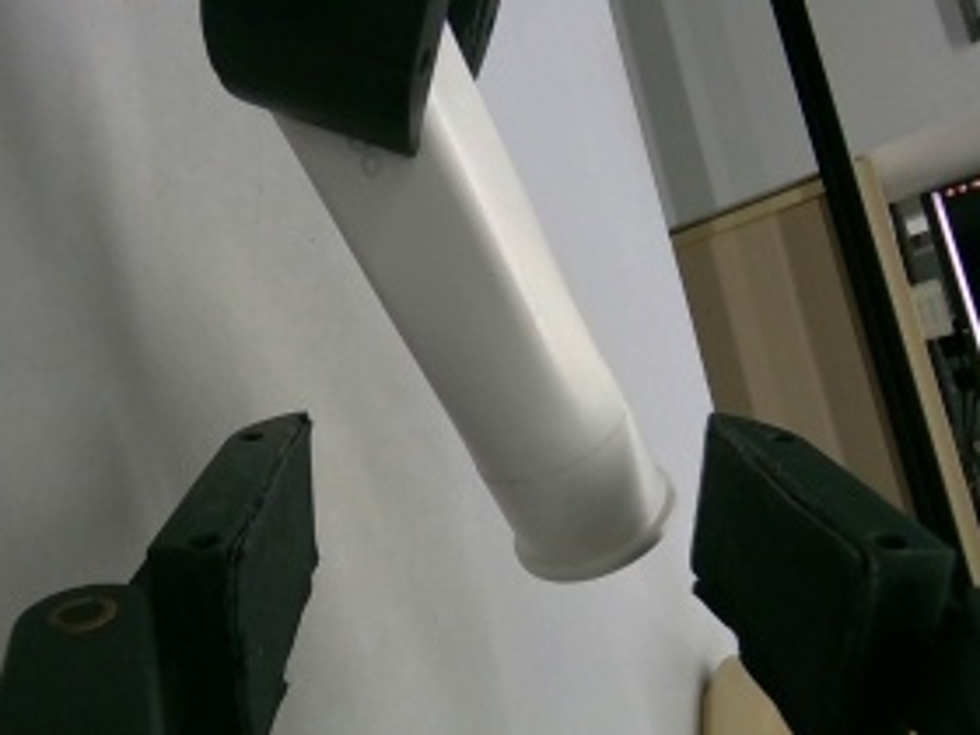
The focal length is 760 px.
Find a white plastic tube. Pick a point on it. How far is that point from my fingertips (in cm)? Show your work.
Where the fingertips would meet: pixel (499, 463), depth ~ 11.2 cm
White plastic tube: pixel (432, 211), depth ~ 8.9 cm
Forward = object depth - fingertip depth = 8.9 - 11.2 = -2.3 cm
Right of the fingertips ~ -1.0 cm
Down from the fingertips ~ -3.1 cm
Total distance = sqrt(forward**2 + right**2 + down**2) = sqrt((-2.3)**2 + (-1.0)**2 + (-3.1)**2) = 4.0 cm
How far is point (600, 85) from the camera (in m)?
0.397
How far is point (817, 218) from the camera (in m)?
1.313
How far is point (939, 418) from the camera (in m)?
1.128
